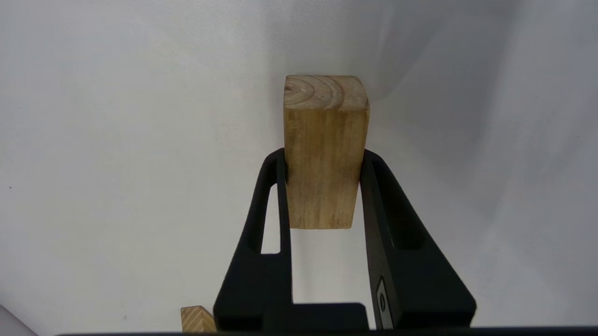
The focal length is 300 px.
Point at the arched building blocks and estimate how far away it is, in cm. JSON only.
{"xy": [324, 149], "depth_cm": 10.6}
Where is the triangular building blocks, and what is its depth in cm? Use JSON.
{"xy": [197, 320], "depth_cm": 26.9}
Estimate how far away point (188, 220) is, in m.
0.202
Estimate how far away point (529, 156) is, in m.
0.137
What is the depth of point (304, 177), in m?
0.113
